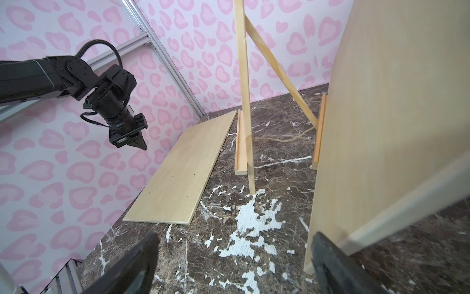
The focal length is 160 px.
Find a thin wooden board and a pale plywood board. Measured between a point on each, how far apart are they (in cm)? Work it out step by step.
Thin wooden board: at (167, 202), depth ~ 47.1 cm
Pale plywood board: at (243, 61), depth ~ 22.2 cm
Gap across the image ~ 32.6 cm
Depth gap = 47.1 - 22.2 = 24.9 cm
Total distance = sqrt(gap across the image**2 + depth gap**2) = sqrt(32.6**2 + 24.9**2) = 41.0 cm
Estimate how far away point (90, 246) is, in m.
0.565
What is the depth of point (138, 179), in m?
0.687
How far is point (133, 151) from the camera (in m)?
0.676
